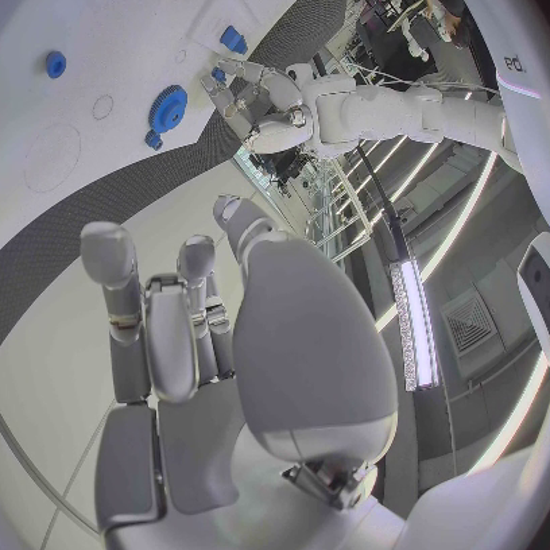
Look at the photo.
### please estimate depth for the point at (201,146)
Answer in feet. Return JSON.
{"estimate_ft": 1.3}

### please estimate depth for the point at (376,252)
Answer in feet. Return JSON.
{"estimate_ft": 8.4}

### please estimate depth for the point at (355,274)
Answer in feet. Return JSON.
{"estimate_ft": 8.7}

